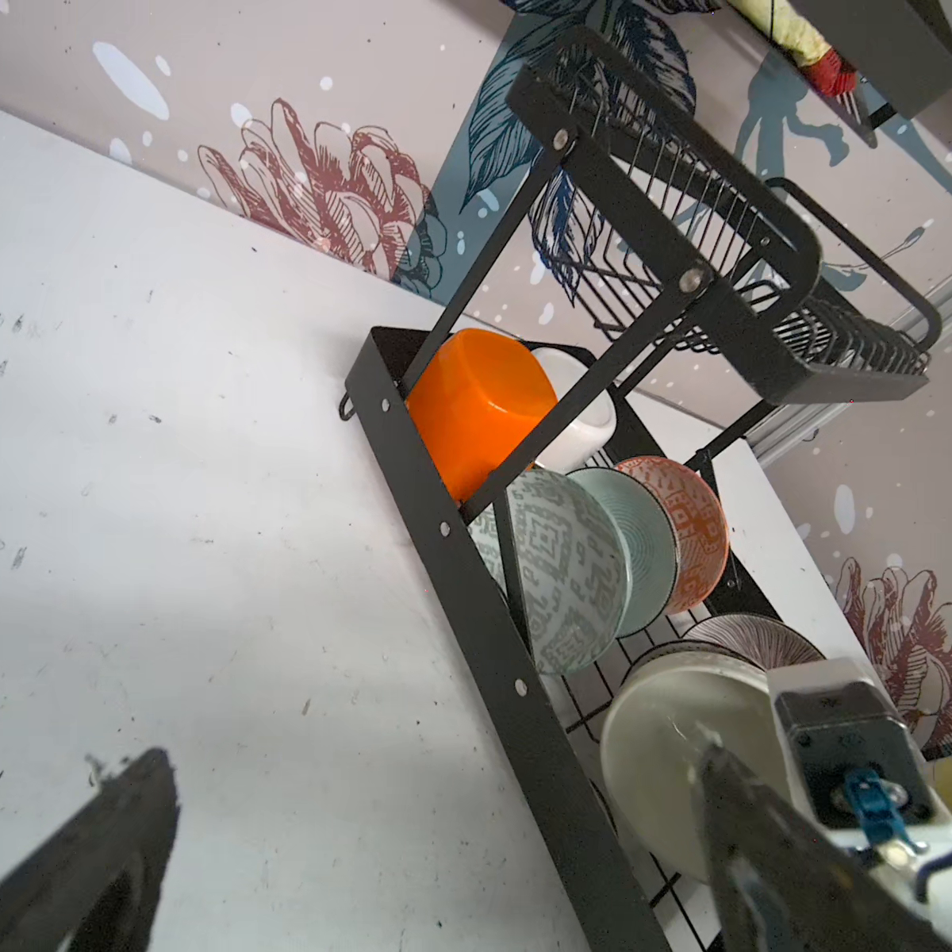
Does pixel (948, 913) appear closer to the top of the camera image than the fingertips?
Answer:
No
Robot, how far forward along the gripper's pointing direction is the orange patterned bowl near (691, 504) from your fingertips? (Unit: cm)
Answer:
26.5cm
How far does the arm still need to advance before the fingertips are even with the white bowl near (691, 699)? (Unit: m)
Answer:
0.146m
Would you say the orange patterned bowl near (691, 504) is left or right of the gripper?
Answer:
Right
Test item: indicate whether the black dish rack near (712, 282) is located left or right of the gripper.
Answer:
Right
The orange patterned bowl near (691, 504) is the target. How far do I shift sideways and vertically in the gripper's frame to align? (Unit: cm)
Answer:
18.9cm right; 10.6cm down
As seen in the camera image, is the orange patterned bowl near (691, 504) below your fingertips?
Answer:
No
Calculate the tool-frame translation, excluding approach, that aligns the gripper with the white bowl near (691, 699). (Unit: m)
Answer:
0.145m right; 0.152m down
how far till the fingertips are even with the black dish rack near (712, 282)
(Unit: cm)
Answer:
14.2cm
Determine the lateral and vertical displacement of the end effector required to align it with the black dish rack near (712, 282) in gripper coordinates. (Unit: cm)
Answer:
10.6cm right; 5.5cm up
